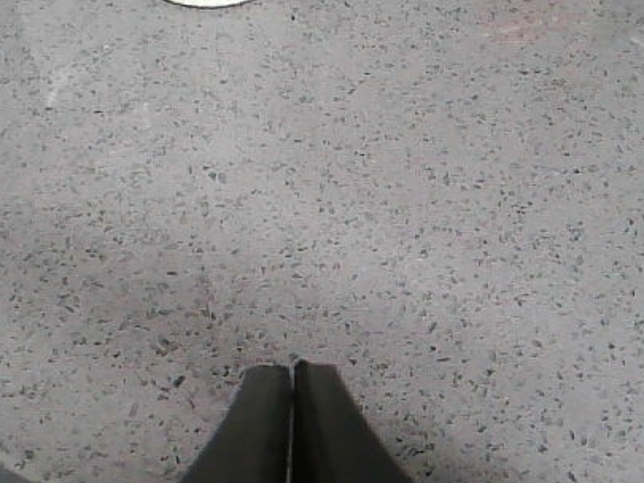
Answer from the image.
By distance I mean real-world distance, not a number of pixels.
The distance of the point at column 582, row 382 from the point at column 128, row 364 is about 14 cm.
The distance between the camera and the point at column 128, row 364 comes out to 23 cm.
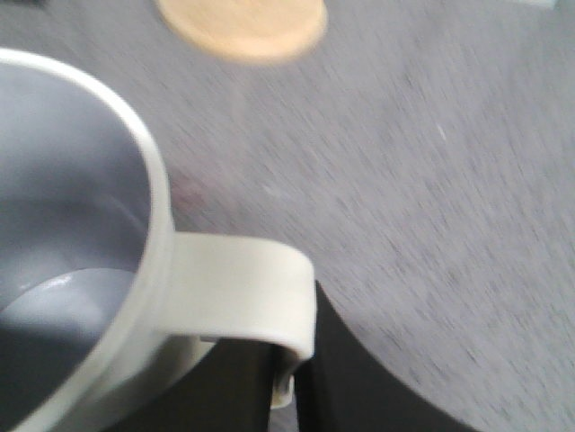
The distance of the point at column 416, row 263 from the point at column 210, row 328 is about 20 cm.
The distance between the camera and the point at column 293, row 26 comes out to 36 cm.
